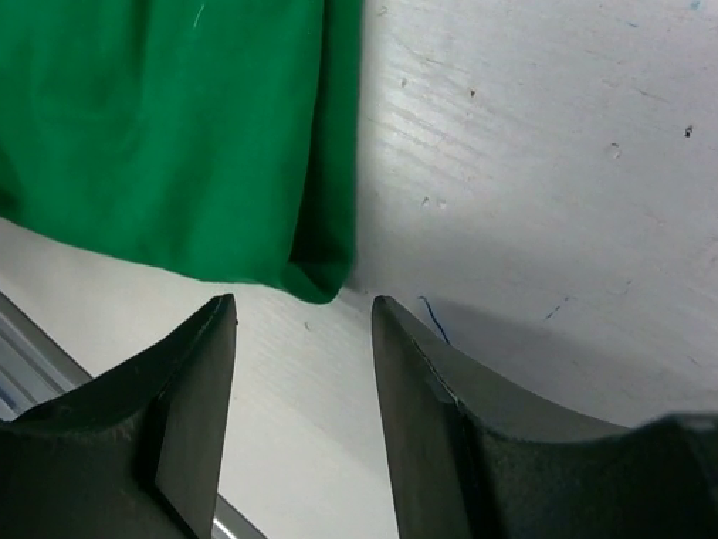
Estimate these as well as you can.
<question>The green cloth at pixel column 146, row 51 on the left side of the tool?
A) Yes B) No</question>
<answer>A)</answer>
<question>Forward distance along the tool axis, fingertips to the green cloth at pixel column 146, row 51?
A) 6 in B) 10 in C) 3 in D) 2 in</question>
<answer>C)</answer>
